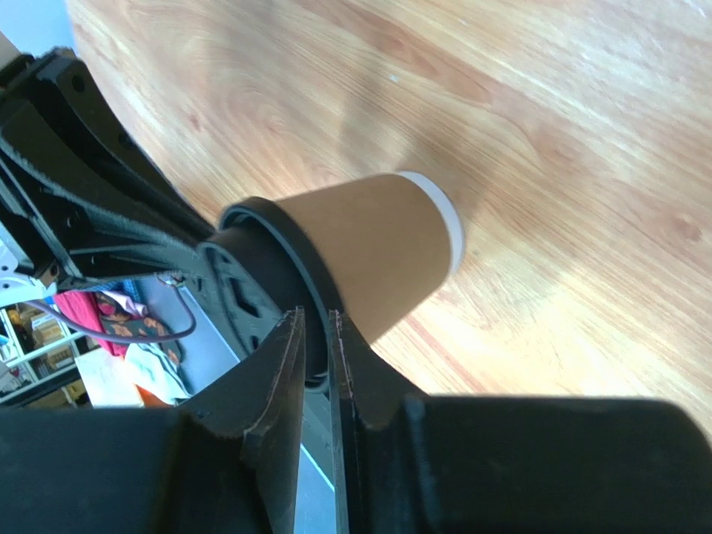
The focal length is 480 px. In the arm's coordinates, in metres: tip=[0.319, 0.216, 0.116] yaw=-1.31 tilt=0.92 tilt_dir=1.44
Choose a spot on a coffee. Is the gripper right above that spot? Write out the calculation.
Coffee: pixel (372, 250)
Where the gripper would land: (506, 218)
Error right in the image ≈ -0.023 m
Error up in the image ≈ -0.004 m
Image right, in the arm's axes = (cos(yaw), sin(yaw)) = (cos(-1.31), sin(-1.31)) = (0.258, -0.966)
Image up, in the arm's axes = (-sin(yaw), cos(yaw)) = (0.966, 0.258)
Move = error right * image right + error up * image up = -0.023 * (0.258, -0.966) + (-0.004) * (0.966, 0.258) = (-0.010, 0.021) m
New position = tip + move = (0.319, 0.216) + (-0.010, 0.021) = (0.309, 0.237) m
Distance to move = sqrt((-0.010)^2 + 0.021^2) = 0.023 m
Lined up (within 0.02 m)? 0.023 >= 0.02, so no
